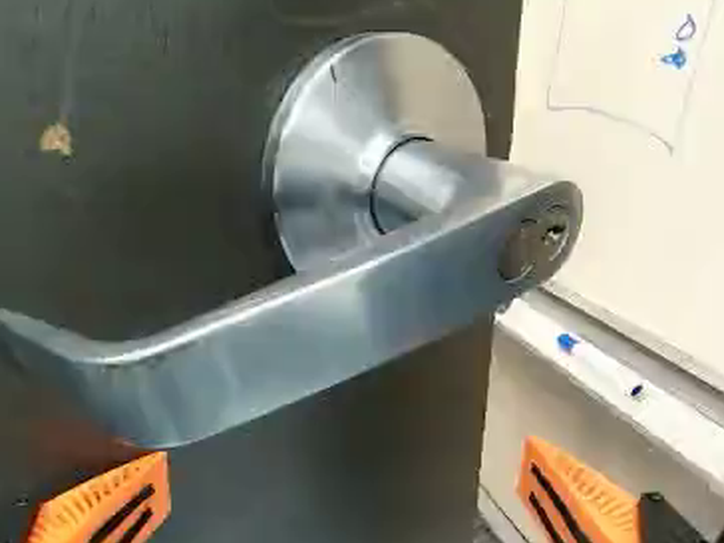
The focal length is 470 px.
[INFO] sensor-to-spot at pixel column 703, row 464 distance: 445 mm
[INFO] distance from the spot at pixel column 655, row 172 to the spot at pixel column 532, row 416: 542 mm
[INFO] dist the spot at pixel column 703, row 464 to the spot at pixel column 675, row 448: 26 mm
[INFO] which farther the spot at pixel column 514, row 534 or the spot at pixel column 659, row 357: the spot at pixel column 514, row 534
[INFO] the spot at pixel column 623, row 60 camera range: 547 mm
